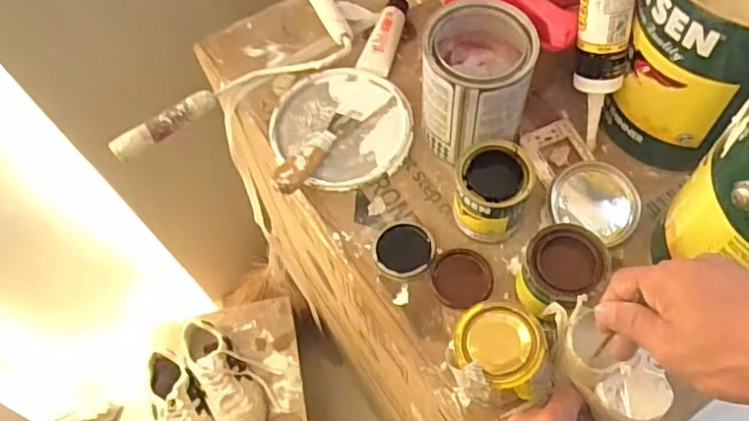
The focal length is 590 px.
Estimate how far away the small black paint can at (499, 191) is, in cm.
57.2
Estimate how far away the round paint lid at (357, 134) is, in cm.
64.0
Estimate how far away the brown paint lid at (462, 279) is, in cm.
57.2
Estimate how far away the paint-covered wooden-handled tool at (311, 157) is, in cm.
61.0
